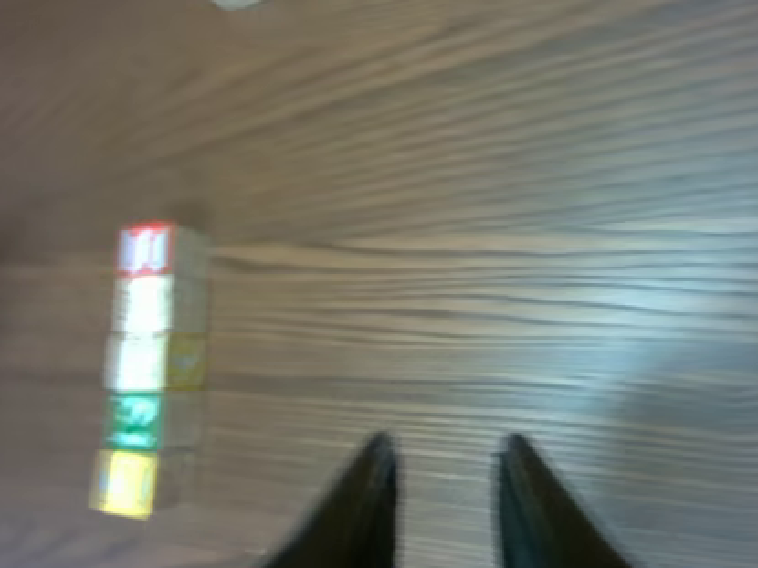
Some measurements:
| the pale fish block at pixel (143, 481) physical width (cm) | 3.2 |
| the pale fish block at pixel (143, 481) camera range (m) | 0.299 |
